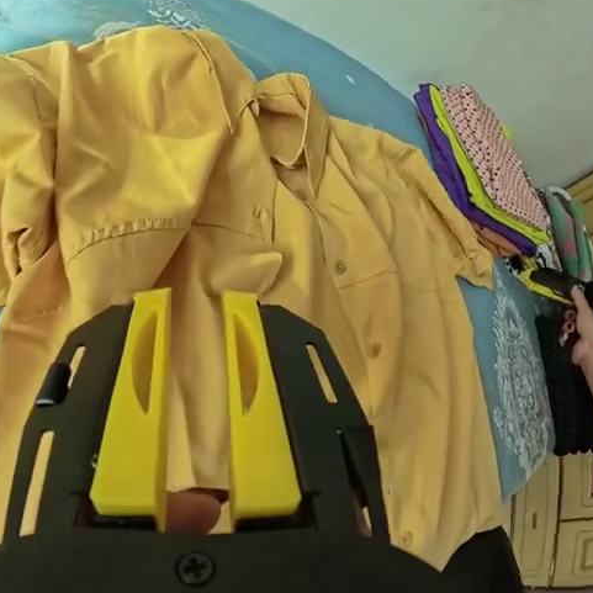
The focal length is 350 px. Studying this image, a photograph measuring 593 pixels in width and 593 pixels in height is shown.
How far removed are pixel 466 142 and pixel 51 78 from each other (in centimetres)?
73.6

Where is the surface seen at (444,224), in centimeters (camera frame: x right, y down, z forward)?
(27.1, -12.5, 60.7)

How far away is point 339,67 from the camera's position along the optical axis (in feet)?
2.098

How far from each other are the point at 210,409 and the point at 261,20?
0.679m

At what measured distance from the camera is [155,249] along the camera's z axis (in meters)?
0.210

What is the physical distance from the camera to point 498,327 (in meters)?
0.671

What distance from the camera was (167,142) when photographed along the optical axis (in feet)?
0.963

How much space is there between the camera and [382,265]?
0.394 metres

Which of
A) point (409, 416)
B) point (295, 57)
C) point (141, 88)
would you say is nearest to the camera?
point (141, 88)

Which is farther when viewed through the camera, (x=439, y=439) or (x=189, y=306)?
(x=439, y=439)

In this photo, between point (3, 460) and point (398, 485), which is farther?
point (398, 485)

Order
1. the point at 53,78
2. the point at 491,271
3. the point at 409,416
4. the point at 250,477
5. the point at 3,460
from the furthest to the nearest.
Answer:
the point at 491,271
the point at 409,416
the point at 53,78
the point at 3,460
the point at 250,477

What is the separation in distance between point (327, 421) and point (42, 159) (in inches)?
8.63

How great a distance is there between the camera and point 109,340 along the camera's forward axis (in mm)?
86

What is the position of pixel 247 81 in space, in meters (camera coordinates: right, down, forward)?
(-0.040, -0.227, 0.328)

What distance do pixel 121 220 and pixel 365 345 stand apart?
274 millimetres

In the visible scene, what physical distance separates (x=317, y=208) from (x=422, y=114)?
0.565 meters

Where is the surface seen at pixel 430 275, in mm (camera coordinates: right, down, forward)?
(201, -31, 510)

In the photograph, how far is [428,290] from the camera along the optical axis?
19.37 inches

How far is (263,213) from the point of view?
1.117ft

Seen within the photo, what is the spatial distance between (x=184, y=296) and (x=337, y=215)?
234 millimetres

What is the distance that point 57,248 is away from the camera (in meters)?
0.174

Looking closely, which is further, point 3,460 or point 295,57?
point 295,57
